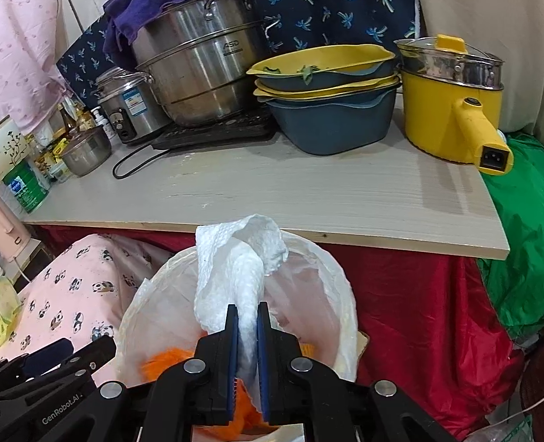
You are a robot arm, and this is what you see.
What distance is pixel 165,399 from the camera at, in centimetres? about 5cm
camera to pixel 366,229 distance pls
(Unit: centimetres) about 27cm
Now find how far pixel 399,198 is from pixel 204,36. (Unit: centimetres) about 40cm
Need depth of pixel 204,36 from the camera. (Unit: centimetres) about 38cm
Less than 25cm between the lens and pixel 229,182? no
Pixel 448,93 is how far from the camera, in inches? about 10in
